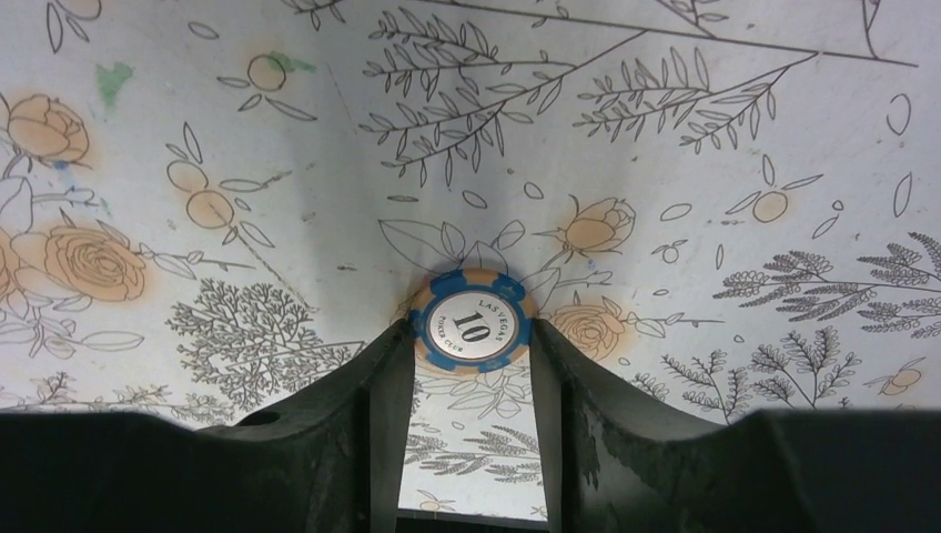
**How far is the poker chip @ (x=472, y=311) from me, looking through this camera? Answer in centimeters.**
14.4 centimeters

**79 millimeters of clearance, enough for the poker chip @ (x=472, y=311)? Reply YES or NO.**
YES

